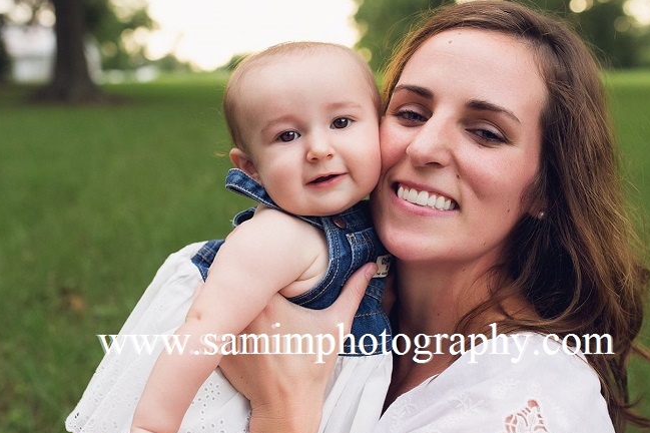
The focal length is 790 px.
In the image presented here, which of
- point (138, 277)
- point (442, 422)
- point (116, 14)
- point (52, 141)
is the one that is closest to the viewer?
point (442, 422)

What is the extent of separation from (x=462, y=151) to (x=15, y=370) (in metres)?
2.64

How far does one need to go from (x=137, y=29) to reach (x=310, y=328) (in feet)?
210

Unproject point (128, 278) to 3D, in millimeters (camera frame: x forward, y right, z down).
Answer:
(4567, -1136, 356)

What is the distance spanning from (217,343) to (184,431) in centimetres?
25

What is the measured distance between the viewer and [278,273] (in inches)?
63.9

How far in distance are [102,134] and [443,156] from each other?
9737 mm

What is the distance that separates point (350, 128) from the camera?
1.77 metres

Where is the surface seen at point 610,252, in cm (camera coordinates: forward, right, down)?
(187, 68, 8)

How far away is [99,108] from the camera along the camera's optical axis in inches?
609

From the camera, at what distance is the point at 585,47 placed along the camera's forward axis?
1.90 metres

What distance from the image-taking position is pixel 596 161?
1.83 m

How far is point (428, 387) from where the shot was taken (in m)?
1.51

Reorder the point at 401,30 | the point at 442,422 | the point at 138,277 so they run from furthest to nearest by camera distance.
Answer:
the point at 138,277
the point at 401,30
the point at 442,422

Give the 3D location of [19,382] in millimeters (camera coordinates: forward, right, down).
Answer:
(3463, -1336, 725)

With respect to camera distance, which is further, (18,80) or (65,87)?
(18,80)

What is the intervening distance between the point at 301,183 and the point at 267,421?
1.65 feet

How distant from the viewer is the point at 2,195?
6.62 metres

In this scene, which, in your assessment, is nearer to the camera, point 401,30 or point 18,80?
point 401,30

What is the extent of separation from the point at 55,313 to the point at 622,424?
2990 millimetres

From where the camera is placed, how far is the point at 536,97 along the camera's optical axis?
1732 millimetres

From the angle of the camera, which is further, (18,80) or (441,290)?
(18,80)

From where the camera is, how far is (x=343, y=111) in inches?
69.4
